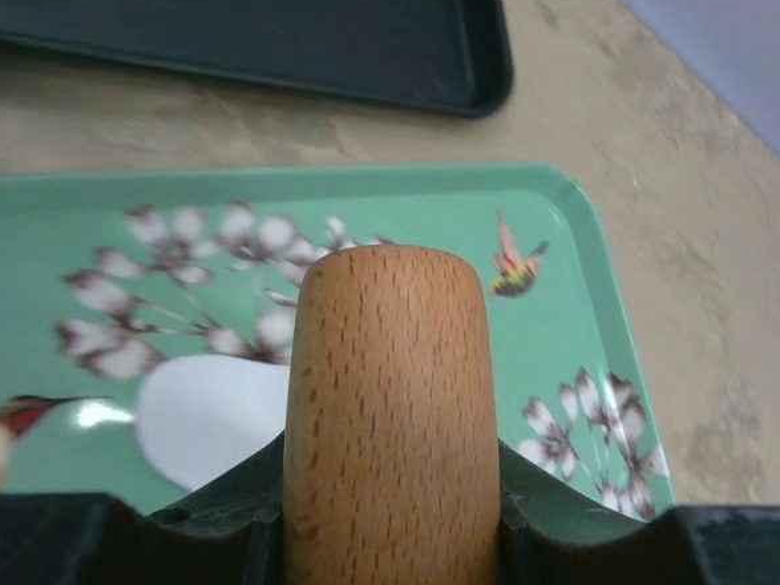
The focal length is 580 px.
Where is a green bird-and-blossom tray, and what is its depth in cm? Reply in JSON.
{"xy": [63, 306], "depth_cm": 23.2}
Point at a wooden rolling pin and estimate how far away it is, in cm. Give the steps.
Location: (391, 448)
Edges: (286, 437), (496, 437)
Span in pixels = 496 − 286 = 210 px
Actual span ≈ 3.3 cm
Distance from the camera = focal length × actual span ÷ span in pixels = 580 × 3.3 ÷ 210 = 9.1 cm
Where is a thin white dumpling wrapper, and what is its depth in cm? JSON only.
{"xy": [211, 403], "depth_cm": 24.6}
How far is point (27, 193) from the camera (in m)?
0.230
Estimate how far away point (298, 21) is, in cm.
31.1
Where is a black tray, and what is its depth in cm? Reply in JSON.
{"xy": [395, 47], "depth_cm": 33.8}
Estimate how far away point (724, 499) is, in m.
0.393
